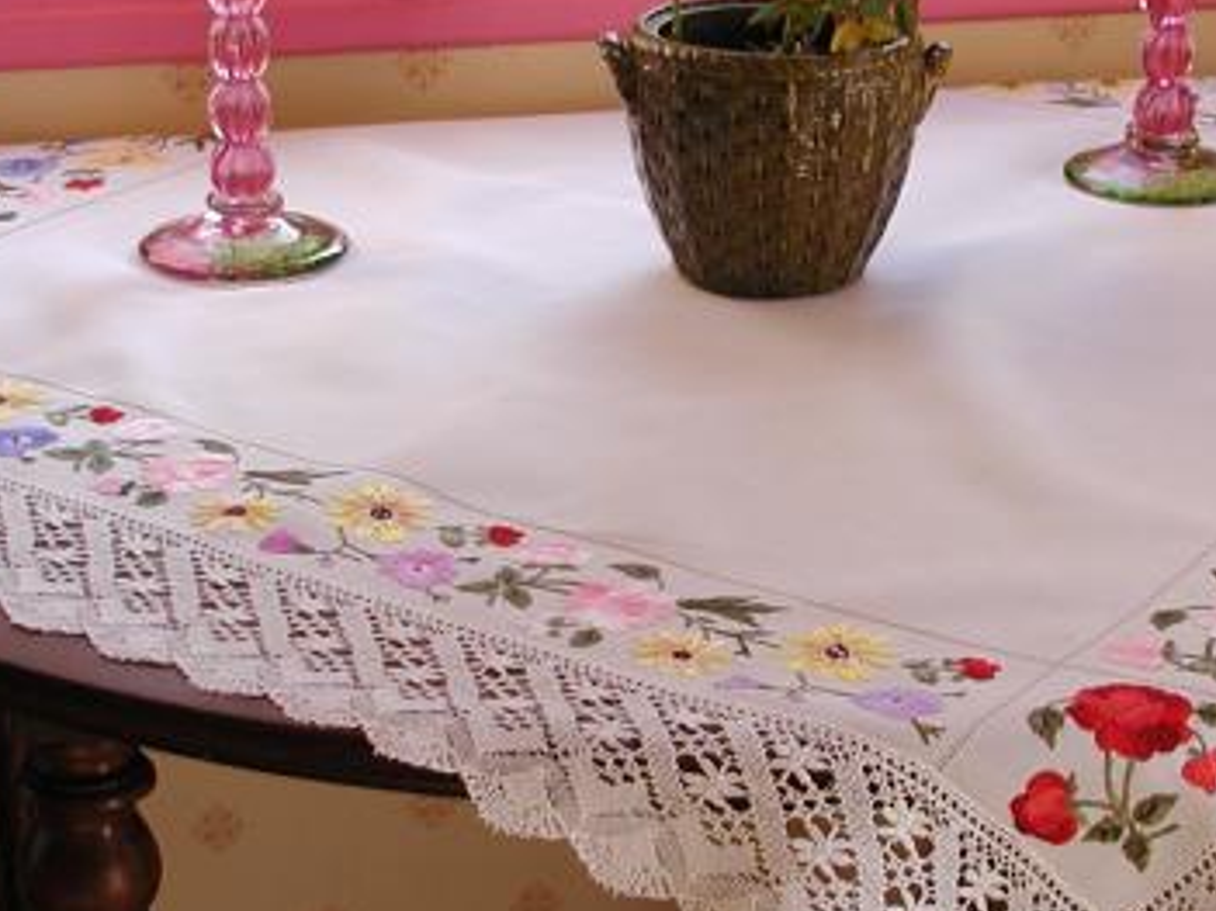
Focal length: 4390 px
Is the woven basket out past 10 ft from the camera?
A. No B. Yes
A
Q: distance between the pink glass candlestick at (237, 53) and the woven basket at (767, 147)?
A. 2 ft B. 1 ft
B
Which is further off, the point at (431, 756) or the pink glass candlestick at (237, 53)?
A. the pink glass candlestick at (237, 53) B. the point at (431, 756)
A
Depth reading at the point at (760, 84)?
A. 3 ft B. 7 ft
B
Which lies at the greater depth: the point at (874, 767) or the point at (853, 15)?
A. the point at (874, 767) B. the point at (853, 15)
B
